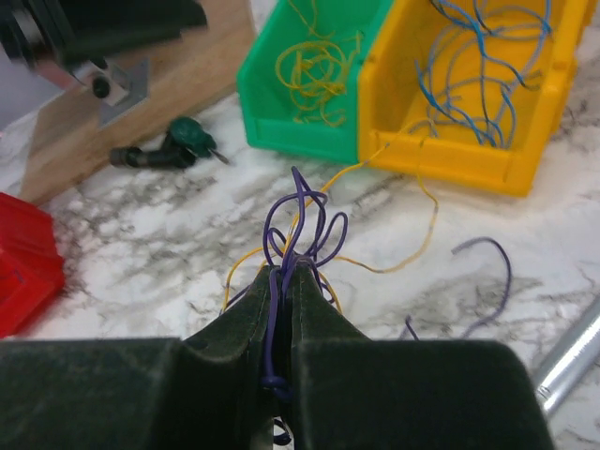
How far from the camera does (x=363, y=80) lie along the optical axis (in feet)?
0.837

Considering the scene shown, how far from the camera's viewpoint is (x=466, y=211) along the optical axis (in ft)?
0.885

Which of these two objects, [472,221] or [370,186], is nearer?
[472,221]

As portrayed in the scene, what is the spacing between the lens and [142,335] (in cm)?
36.5

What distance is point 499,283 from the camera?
0.242 meters

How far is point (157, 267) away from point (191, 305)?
6.9cm

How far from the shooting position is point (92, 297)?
0.420 meters

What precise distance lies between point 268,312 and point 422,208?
220 millimetres

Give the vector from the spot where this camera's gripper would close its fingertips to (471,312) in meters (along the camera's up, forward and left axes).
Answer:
(-0.037, 0.094, -0.118)

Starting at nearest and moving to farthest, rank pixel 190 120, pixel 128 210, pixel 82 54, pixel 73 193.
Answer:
pixel 82 54
pixel 190 120
pixel 128 210
pixel 73 193

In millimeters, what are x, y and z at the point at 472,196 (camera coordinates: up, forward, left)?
(23, 272, -126)

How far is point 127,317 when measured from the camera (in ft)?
1.257

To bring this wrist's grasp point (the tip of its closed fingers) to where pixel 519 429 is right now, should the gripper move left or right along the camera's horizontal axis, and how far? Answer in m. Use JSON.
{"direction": "right", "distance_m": 0.024}

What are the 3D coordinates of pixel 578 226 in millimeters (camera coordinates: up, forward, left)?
(0, 234, -178)

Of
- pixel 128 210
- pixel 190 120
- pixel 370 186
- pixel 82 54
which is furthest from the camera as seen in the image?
pixel 128 210

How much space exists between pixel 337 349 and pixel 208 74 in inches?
19.35

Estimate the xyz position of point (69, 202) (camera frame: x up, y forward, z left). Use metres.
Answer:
(0.034, 0.519, 0.331)

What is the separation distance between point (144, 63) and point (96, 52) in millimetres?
409

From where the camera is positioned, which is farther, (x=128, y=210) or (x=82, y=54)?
(x=128, y=210)

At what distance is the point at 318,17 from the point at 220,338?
1.223 feet

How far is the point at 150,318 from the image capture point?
14.50 inches

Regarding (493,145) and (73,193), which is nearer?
(493,145)

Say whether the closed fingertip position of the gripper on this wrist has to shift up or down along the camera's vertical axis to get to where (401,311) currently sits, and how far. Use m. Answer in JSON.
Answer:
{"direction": "down", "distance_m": 0.041}

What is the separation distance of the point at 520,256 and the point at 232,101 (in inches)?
13.63

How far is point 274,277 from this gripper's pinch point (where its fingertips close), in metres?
0.023

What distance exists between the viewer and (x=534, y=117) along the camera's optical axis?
205 millimetres

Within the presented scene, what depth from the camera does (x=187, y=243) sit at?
0.385 m
